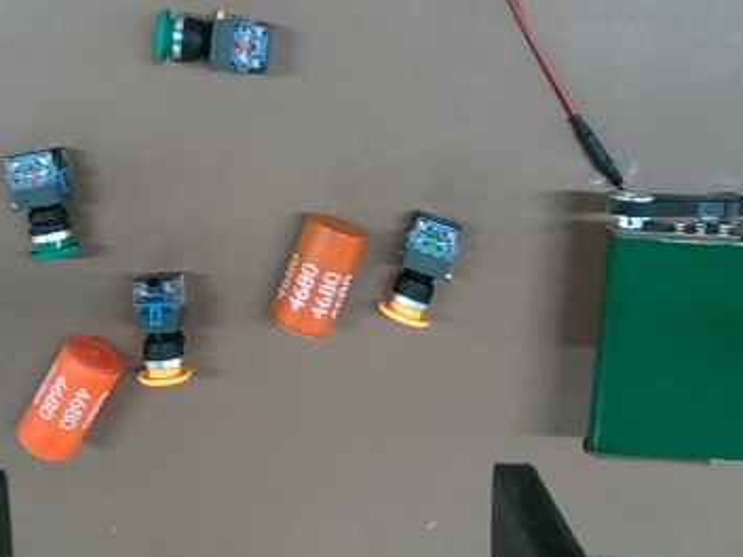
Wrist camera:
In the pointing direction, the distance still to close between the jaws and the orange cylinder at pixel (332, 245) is 399 mm.
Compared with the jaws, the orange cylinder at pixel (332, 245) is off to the right.
